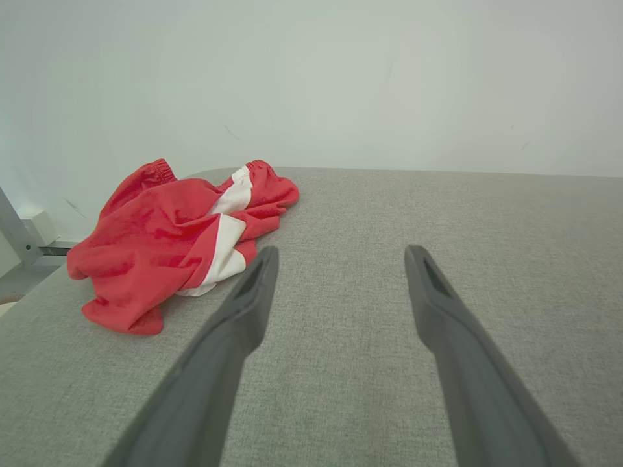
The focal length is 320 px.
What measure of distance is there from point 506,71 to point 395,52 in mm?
196

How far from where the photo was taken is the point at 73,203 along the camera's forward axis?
839mm

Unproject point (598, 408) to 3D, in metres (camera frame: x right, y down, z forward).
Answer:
(0.164, 0.101, 0.155)

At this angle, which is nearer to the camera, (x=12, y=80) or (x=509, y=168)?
(x=509, y=168)

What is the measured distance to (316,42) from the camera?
560 mm

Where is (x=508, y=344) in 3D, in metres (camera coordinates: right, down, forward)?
(0.130, 0.073, 0.192)

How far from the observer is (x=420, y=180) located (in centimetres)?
41.7

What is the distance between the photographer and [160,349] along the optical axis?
0.224 m

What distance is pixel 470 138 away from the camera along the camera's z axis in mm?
584

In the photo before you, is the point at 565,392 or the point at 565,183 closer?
the point at 565,392

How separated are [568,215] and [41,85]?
979 millimetres

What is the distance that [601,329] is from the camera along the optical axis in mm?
191

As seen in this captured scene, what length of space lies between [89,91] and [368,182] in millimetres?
641

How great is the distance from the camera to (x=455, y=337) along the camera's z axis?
0.069m

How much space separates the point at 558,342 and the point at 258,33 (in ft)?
2.064

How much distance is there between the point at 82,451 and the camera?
6.95 inches

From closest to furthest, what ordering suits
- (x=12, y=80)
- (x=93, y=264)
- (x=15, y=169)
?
(x=93, y=264), (x=12, y=80), (x=15, y=169)

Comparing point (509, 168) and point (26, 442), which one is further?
point (509, 168)

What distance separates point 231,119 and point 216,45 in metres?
0.129

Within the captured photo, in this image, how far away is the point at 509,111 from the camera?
0.547 meters

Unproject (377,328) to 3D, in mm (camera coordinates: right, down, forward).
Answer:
(46, 67, 215)

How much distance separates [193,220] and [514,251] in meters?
0.291

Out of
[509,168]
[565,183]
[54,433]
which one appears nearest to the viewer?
[54,433]
